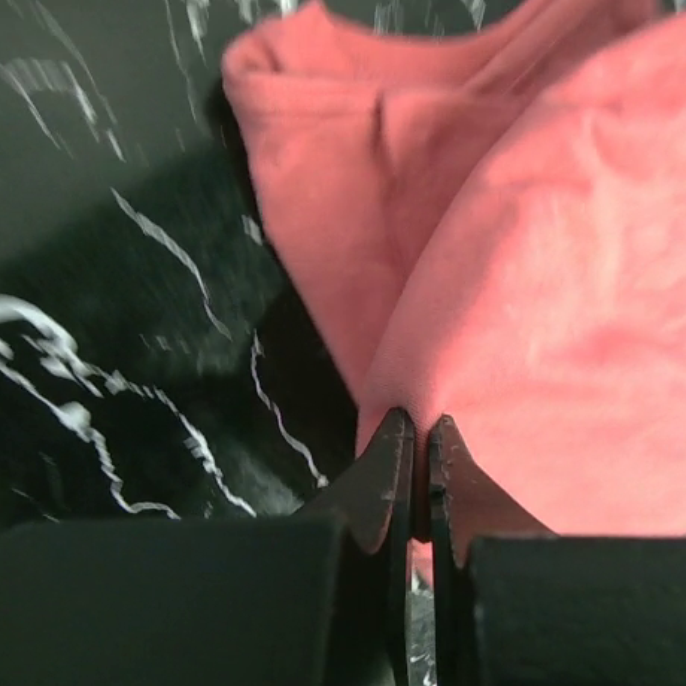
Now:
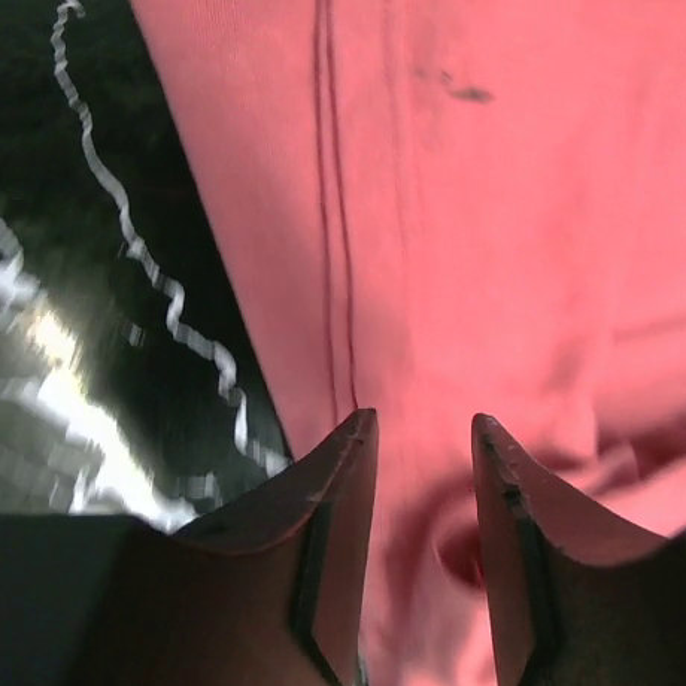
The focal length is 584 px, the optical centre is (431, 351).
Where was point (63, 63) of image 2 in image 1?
[259, 385]
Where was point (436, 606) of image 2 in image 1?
hidden
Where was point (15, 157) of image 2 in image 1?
[244, 453]
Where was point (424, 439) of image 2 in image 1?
hidden
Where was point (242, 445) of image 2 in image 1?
[416, 593]
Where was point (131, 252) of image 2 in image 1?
[320, 486]
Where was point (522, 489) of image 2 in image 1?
on the gripper
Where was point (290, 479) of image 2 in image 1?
on the gripper
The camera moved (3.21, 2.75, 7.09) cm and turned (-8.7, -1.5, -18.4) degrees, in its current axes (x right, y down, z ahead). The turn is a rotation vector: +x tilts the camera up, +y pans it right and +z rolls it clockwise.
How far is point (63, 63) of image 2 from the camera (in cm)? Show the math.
Match in image 1: (259, 385)
Lens distortion: small
With the camera's turn undone = (259, 385) rotated by (8.7, 1.5, 18.4) degrees = (286, 244)
Parallax in x = 286 − 63 = 223 px
Pixels from centre = 286 − 431 = -145 px
Depth = (focal length × move right − pixels from centre × move ahead) / parallax = (584 × 3.21 − (-145) × 7.09) / 223 = (1874.64 − (-1028.05)) / 223 = 2902.69 / 223 = 13.0 cm
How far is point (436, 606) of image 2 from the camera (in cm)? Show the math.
Match in image 1: hidden, so can't triangulate
Estimated depth ≈ 17.9 cm
